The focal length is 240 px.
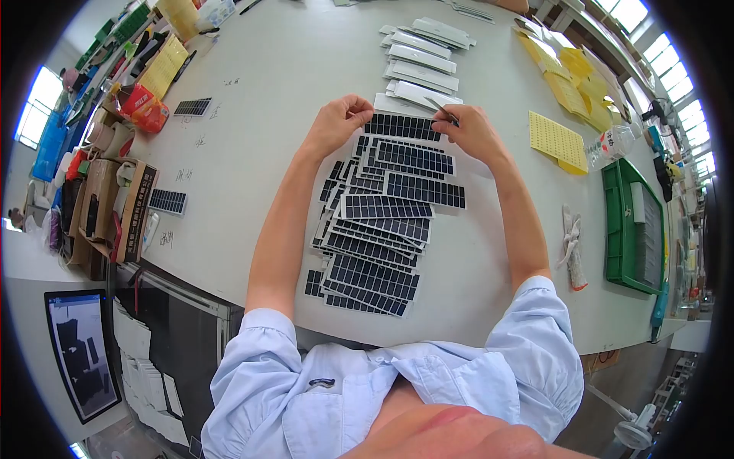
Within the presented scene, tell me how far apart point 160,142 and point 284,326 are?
0.533 meters

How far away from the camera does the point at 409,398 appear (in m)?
0.191

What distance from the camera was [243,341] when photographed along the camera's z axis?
199 millimetres

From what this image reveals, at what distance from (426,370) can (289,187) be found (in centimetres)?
26.8

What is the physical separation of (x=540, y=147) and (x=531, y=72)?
0.904ft

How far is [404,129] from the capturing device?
37.7 centimetres

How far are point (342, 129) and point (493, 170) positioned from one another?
21.9cm

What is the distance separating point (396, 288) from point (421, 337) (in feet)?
0.309

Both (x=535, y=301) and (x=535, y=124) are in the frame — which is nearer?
(x=535, y=301)

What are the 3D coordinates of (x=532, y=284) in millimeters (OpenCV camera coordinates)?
(238, 68, 262)

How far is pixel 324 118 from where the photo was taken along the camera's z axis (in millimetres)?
299

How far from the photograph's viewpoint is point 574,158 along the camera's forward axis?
34.8 cm

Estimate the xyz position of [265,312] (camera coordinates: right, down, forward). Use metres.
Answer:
(-0.114, 0.090, 0.249)

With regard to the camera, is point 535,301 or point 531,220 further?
point 531,220

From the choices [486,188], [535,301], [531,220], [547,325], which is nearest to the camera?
[547,325]

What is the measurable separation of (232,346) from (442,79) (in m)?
0.544

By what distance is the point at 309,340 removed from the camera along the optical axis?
1.333 feet

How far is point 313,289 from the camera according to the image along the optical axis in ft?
1.167

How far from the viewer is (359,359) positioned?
10.70 inches

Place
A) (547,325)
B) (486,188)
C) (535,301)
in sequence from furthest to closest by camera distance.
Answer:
(486,188) > (535,301) > (547,325)

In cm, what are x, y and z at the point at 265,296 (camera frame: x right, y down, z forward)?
(-12.6, 7.8, 28.0)

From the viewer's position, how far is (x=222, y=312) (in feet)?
1.305

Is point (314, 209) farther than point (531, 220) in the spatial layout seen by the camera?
Yes
